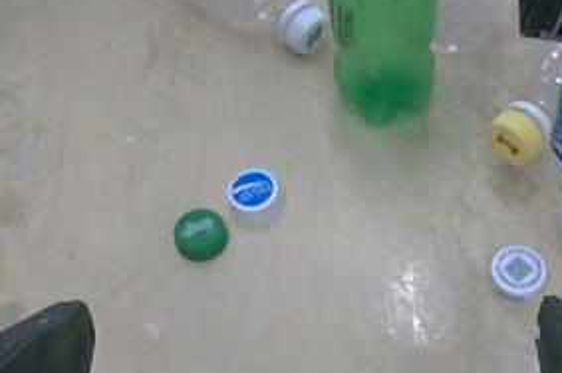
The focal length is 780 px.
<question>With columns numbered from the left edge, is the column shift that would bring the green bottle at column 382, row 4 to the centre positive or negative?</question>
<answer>negative</answer>
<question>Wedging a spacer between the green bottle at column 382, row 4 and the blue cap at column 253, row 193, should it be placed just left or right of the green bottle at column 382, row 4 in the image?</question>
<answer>left</answer>
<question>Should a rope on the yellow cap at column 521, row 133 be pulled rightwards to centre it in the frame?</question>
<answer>no</answer>
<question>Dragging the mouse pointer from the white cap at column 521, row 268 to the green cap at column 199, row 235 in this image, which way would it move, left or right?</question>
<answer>left</answer>
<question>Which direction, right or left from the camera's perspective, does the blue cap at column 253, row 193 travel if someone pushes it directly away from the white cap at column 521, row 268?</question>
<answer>left</answer>
